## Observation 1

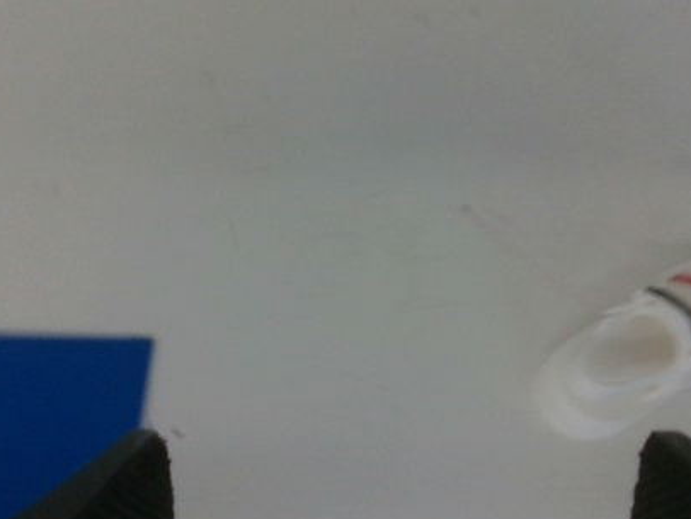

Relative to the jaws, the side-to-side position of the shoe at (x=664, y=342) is 12.6 centimetres to the right.
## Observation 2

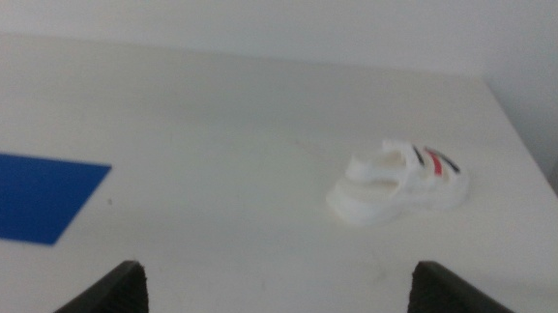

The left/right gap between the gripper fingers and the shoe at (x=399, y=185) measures 10.2 centimetres to the right.
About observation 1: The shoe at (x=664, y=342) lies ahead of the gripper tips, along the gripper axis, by 21.1 centimetres.
